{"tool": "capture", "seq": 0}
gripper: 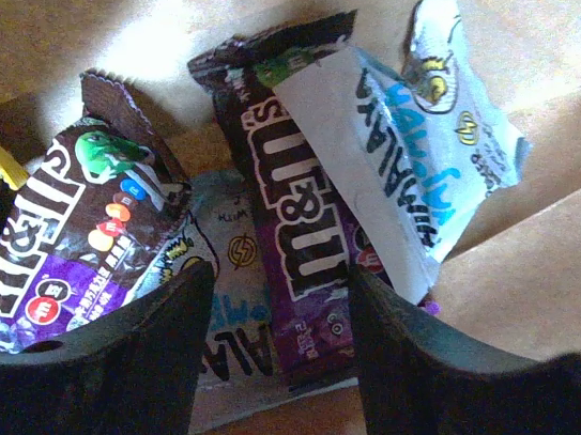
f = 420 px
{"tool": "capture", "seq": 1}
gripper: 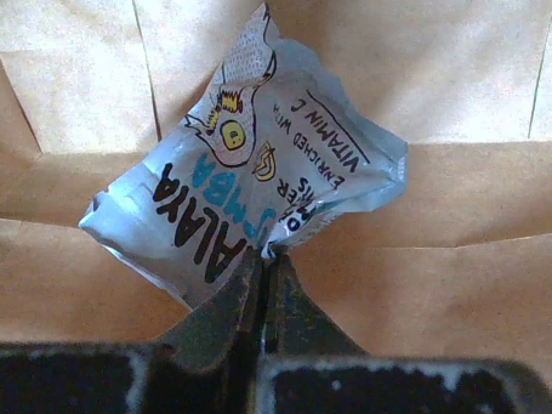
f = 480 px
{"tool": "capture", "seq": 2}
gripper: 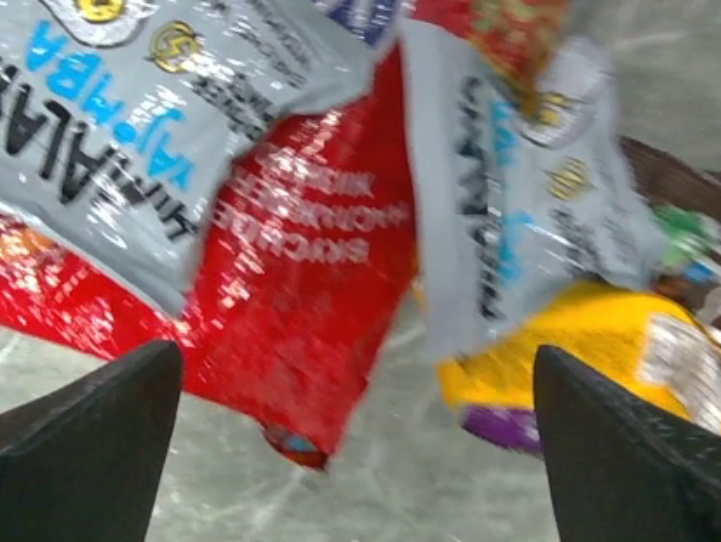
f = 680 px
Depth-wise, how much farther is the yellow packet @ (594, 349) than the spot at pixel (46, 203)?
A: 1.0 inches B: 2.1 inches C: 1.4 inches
C
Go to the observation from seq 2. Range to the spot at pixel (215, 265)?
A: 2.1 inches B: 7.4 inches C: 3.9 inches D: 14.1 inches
B
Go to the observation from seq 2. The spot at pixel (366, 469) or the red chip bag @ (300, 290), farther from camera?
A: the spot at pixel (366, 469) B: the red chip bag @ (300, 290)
A
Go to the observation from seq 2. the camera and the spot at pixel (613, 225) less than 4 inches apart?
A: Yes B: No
B
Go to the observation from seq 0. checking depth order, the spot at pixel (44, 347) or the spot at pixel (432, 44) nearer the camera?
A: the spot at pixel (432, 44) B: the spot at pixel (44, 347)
B
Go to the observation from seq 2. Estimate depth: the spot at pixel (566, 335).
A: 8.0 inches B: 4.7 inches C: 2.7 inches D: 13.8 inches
A
